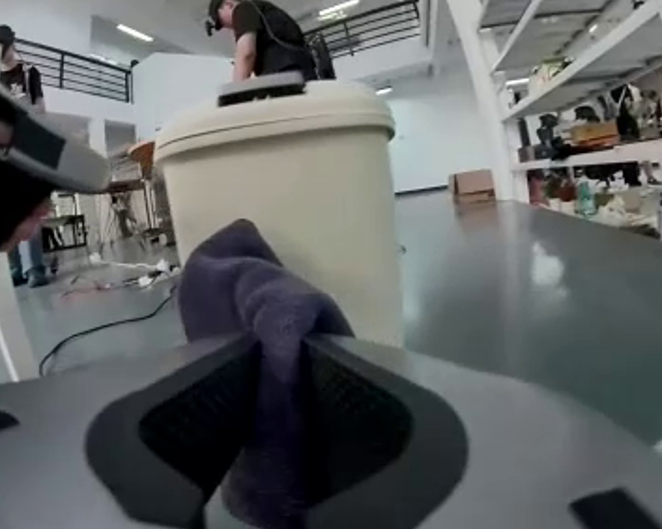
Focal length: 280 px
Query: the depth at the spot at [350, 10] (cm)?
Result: 575.5 cm
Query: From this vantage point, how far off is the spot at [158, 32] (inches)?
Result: 171.0 in
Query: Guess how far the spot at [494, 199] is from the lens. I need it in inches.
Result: 101.7 in
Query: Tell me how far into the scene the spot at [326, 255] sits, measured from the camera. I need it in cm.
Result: 20.3 cm
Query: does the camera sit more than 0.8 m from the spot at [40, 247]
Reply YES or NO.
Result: YES
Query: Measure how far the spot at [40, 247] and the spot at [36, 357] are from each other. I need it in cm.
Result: 145.7 cm
